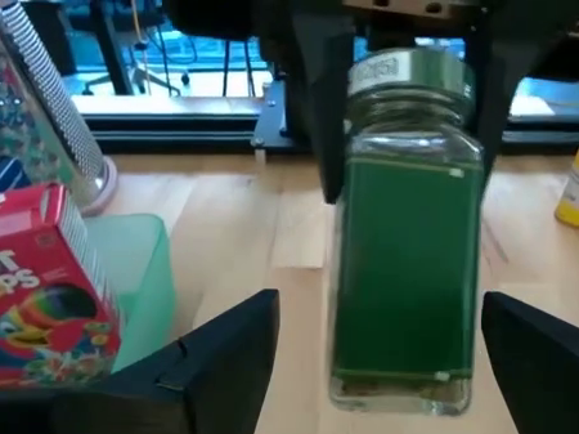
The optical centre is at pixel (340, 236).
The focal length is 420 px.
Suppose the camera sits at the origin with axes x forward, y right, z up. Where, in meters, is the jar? (0.119, 0.019, 0.001)
